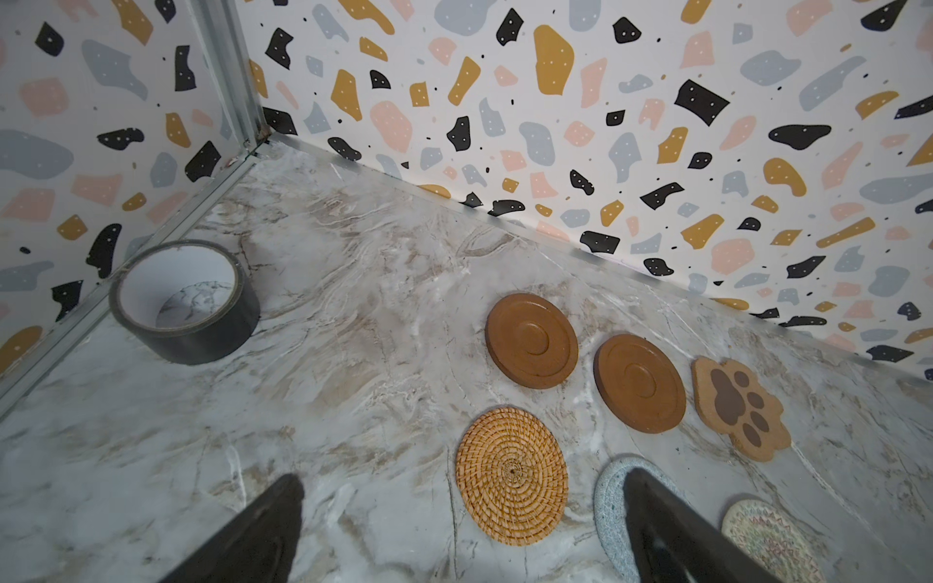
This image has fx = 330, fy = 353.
Query: Teleop check — nudging the hand 10cm forward, would it still be short of the rattan coaster seen at x=510, y=458?
Result: Yep
Query: What's the left-right separation from the fingertips to the rattan coaster seen at x=510, y=458, in cm? Tell me briefly.
Result: Maybe 4.9cm to the right.
